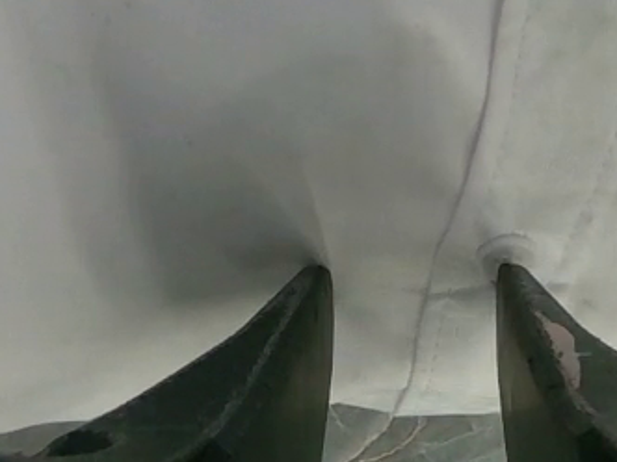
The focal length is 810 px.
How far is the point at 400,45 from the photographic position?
12.0cm

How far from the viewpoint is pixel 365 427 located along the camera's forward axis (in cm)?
20.0

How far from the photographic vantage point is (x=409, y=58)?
0.12 m

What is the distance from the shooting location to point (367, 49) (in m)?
0.12

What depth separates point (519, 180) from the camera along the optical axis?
133mm

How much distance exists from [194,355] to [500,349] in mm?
62

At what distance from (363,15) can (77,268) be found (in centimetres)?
7.0

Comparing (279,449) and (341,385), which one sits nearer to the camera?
(279,449)

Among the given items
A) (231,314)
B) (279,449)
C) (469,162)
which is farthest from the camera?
(231,314)

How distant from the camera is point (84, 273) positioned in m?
0.15

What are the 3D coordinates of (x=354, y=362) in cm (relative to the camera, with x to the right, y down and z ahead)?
(1.0, 2.6, 16.3)

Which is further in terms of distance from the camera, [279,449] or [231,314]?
[231,314]

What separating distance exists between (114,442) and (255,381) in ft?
0.07

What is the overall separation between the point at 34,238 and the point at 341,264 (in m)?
0.05

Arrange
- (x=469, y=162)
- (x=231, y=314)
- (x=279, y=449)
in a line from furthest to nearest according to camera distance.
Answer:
(x=231, y=314)
(x=469, y=162)
(x=279, y=449)

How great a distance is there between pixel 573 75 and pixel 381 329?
2.44 inches

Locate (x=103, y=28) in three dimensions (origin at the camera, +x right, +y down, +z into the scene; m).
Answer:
(-0.029, -0.030, 0.121)

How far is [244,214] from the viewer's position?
0.14 metres

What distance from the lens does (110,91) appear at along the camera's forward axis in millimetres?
128

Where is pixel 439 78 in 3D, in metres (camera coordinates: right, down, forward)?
(0.021, -0.024, 0.122)

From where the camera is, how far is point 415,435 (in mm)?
202

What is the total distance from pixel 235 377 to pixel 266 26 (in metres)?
0.05

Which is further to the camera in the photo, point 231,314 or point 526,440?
point 231,314
